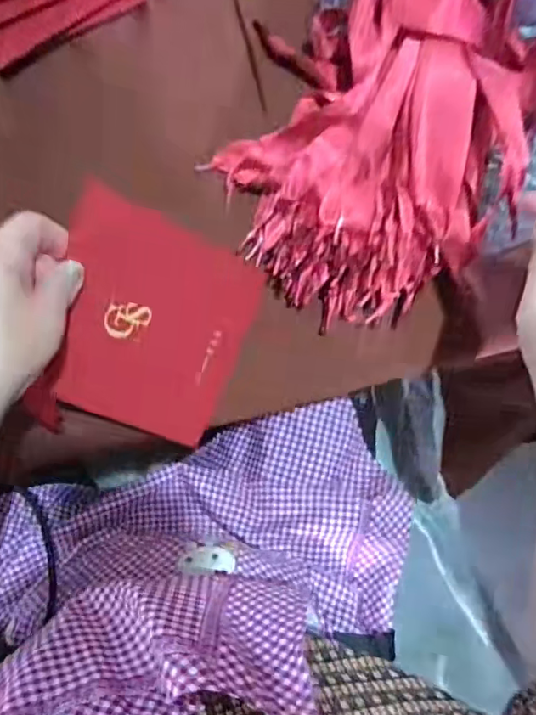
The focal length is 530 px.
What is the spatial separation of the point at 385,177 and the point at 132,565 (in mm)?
328

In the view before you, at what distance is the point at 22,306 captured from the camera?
11.44 inches

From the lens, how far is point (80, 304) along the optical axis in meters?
0.354

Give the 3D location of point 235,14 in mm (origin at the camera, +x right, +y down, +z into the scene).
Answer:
(-32, -250, 475)

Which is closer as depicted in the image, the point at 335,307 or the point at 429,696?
the point at 429,696

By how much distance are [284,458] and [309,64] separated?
0.302 m

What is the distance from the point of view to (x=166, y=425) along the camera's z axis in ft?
1.284

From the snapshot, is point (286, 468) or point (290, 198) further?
point (286, 468)

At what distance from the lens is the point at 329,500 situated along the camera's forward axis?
466 mm

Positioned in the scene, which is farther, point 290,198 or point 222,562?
point 290,198

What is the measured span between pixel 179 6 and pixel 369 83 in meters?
0.166

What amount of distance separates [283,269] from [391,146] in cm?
10.6

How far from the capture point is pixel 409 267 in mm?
422

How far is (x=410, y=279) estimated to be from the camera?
42.6 centimetres

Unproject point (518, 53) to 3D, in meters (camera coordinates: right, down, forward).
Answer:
(0.172, -0.204, 0.468)

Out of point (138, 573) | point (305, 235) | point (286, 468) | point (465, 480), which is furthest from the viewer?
point (465, 480)

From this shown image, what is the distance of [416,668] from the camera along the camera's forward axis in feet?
2.674

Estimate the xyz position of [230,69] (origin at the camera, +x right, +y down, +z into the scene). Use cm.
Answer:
(-3.6, -21.3, 47.2)

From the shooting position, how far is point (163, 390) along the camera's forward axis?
39.0cm

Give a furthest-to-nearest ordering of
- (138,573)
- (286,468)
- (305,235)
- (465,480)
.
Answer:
1. (465,480)
2. (286,468)
3. (305,235)
4. (138,573)

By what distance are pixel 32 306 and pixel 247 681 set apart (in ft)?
0.746

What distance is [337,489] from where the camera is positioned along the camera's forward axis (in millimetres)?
468

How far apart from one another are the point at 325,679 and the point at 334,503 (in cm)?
23.0
